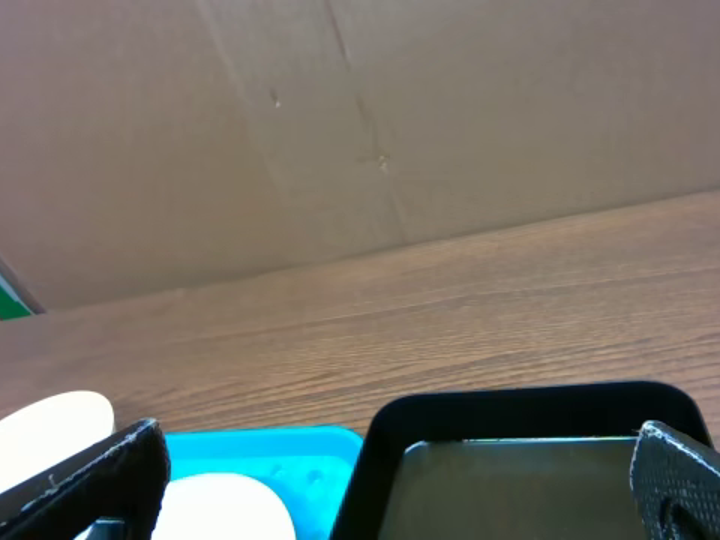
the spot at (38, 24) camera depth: 0.643 metres
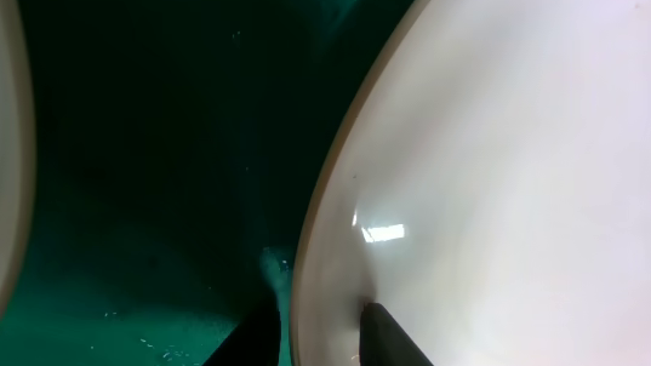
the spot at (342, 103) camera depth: 0.078 metres
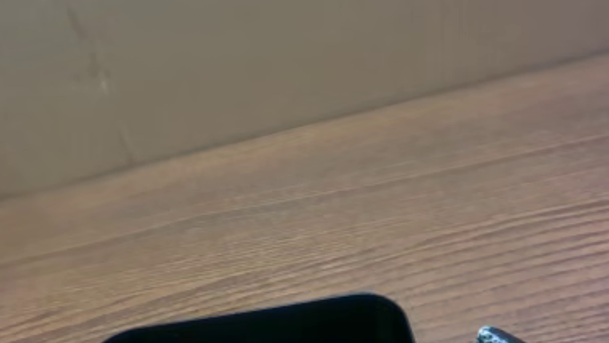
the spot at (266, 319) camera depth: 0.308 metres
